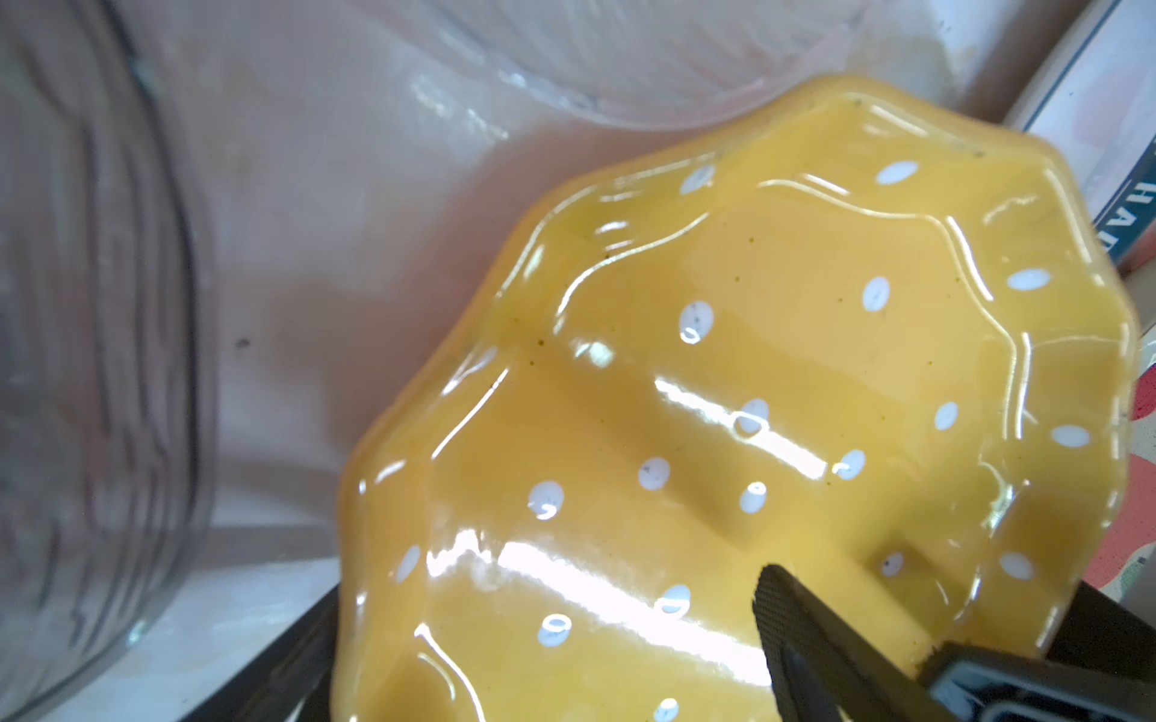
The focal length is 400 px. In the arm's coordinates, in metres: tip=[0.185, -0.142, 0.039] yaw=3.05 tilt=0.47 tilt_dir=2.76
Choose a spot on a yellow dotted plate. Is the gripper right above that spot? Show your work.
Yellow dotted plate: pixel (789, 349)
Spot straight below the gripper: (552, 558)
Offset right in the image ≈ 0.068 m
Offset up in the image ≈ 0.037 m
Image right, in the arm's axes = (cos(yaw), sin(yaw)) = (cos(3.05), sin(3.05)) = (-0.996, 0.091)
Image up, in the arm's axes = (-sin(yaw), cos(yaw)) = (-0.091, -0.996)
Move = offset right × image right + offset up × image up = 0.068 × (-0.996, 0.091) + 0.037 × (-0.091, -0.996) = (-0.071, -0.031) m
New position = tip + move = (0.185, -0.142) + (-0.071, -0.031) = (0.114, -0.173) m
Length of the move = √((-0.071)² + (-0.031)²) = 0.077 m
Lined up (within 0.02 m)? 0.077 ≥ 0.02, so no
